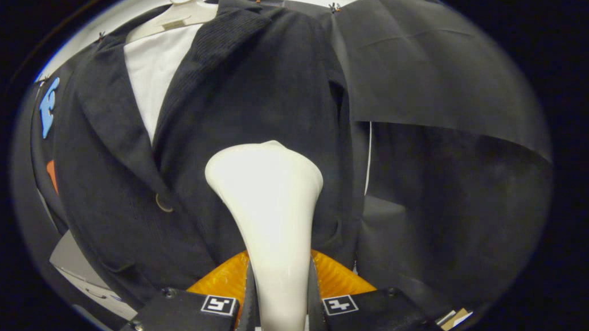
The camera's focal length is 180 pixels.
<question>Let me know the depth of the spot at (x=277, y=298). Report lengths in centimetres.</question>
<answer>7.9 centimetres</answer>
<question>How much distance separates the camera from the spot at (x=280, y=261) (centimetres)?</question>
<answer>9.4 centimetres</answer>
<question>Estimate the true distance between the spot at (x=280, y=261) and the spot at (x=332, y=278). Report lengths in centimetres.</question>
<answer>3.4 centimetres</answer>
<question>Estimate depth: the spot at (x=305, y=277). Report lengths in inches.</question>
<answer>3.6 inches</answer>
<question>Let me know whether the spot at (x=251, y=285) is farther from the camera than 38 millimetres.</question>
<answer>yes</answer>
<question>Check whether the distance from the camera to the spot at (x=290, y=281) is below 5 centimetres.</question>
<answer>no</answer>
